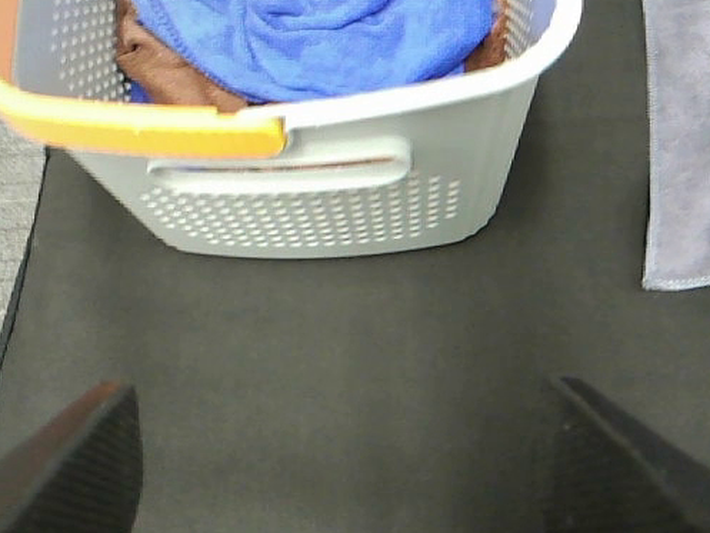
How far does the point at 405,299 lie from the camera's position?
1.442ft

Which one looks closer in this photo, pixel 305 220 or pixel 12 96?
pixel 12 96

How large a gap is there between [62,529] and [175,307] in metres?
0.369

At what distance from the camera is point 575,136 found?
0.469m

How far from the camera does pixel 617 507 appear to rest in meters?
0.094

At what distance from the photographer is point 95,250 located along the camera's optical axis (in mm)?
468

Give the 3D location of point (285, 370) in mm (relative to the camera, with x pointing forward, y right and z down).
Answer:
(430, -43, 63)

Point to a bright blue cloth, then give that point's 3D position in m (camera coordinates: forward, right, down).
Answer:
(325, 6), at (0.433, -0.019, -0.161)

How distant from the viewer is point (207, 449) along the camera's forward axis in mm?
417

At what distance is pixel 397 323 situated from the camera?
17.10 inches

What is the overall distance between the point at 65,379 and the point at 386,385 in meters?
0.200

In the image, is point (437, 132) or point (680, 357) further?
point (680, 357)

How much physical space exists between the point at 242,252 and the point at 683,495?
374mm

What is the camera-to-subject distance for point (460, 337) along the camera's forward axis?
16.85 inches

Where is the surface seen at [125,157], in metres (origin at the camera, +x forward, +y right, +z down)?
(0.316, -0.104, -0.049)

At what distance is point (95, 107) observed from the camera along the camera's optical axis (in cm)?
27.7

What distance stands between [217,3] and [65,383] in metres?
0.256
